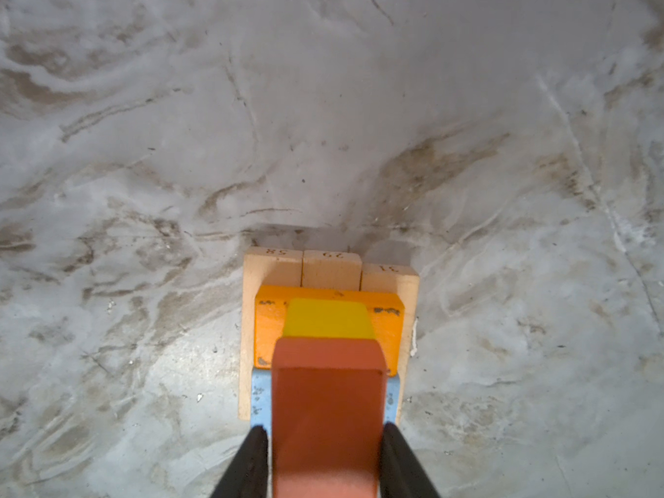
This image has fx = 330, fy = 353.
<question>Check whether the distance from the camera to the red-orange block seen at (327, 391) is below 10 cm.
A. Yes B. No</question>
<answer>A</answer>
